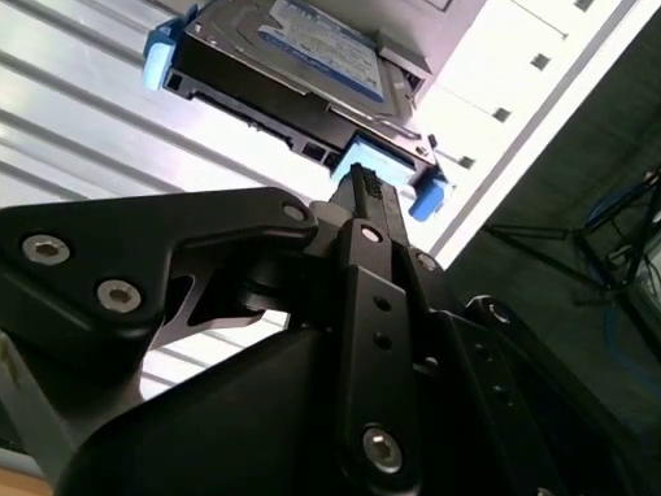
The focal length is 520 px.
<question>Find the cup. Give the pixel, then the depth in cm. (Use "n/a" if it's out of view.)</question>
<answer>n/a</answer>
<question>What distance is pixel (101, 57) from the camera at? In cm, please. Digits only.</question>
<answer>31.8</answer>
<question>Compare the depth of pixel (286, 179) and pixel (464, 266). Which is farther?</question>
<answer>pixel (464, 266)</answer>
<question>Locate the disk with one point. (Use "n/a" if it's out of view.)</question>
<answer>(291, 49)</answer>
